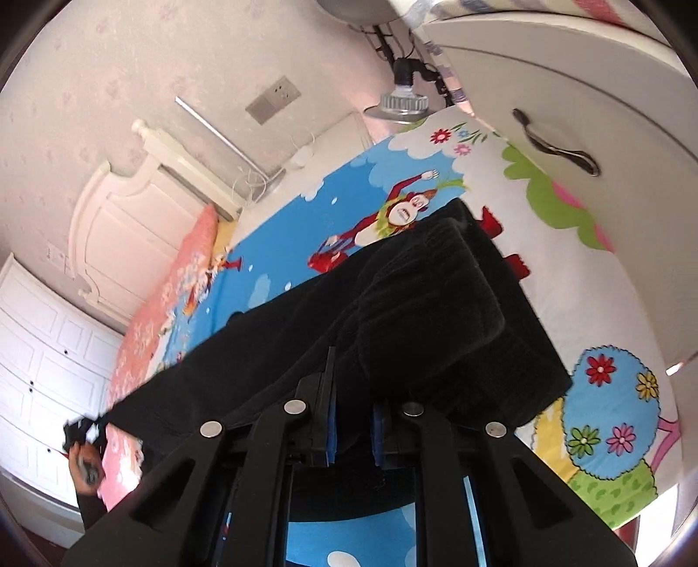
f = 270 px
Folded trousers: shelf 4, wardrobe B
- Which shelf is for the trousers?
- Shelf 4
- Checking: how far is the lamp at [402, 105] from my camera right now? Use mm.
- Depth: 478 mm.
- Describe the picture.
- A gripper is at a piece of black fabric on a bed with a colourful cartoon sheet, in a room with a white headboard and white furniture.
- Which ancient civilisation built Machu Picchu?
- The Inca civilisation built Machu Picchu.
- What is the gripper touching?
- Black fabric
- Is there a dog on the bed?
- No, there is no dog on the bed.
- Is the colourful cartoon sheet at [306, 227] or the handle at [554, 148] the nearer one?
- Going with the handle.
